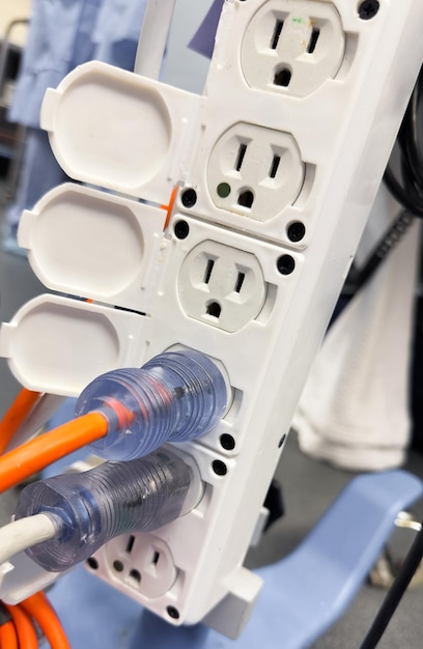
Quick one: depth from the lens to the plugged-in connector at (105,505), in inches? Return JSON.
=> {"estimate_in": 9.6}
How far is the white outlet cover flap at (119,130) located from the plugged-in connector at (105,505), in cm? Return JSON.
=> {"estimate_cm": 11.5}
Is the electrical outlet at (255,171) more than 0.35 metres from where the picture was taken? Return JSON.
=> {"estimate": false}
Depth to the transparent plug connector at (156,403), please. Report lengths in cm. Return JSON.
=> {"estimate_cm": 23.5}
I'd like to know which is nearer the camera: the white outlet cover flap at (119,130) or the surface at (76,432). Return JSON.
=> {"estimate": "surface at (76,432)"}
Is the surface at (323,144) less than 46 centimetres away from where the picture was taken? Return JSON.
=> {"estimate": true}
